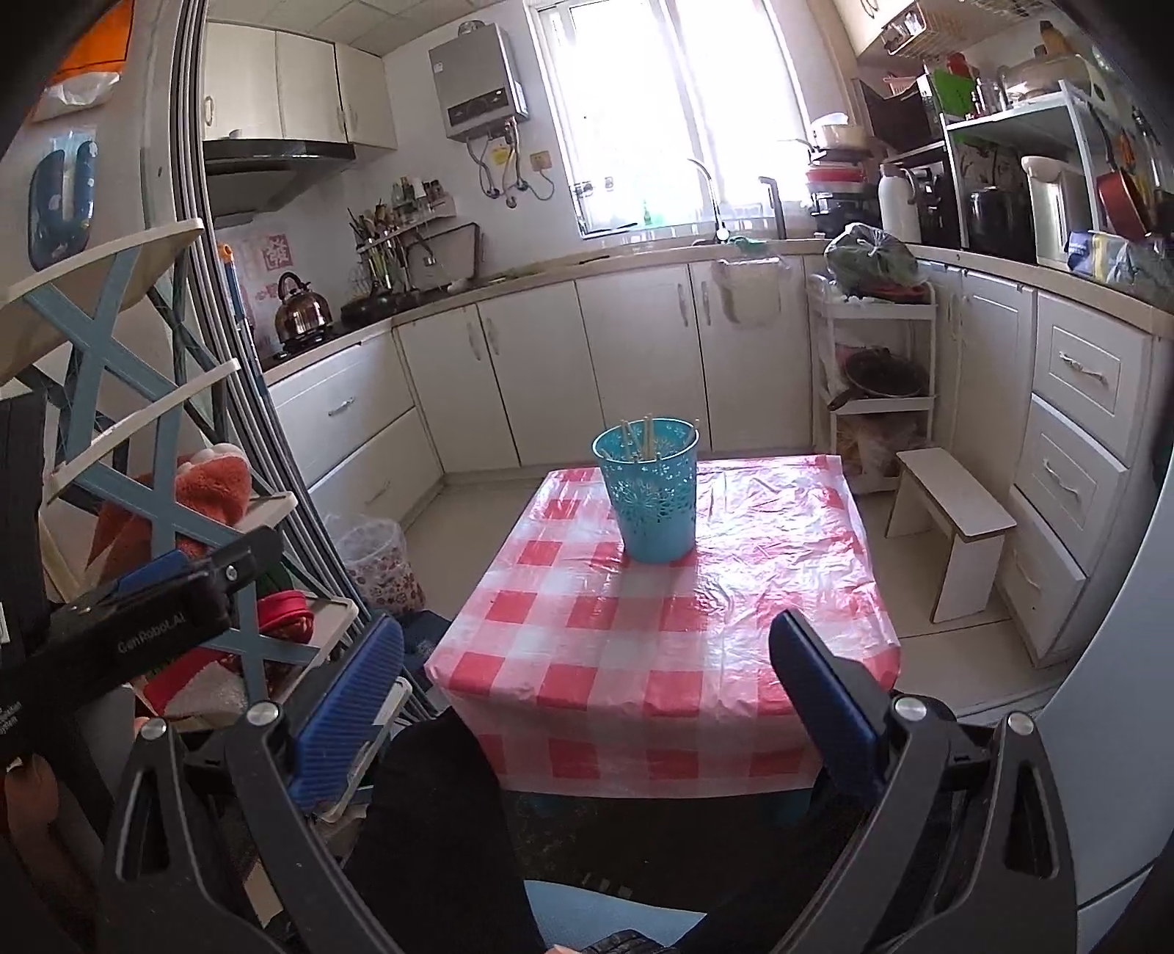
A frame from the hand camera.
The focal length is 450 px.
Judging from the image, the teal cup is about 196 millimeters long.
From the image, the width of the teal cup is estimated at 112 millimeters.
Relative to the camera, the small flat-topped white wooden stool sits at a depth of 711 millimeters.
From the lens, the teal cup is about 527 millimeters away.
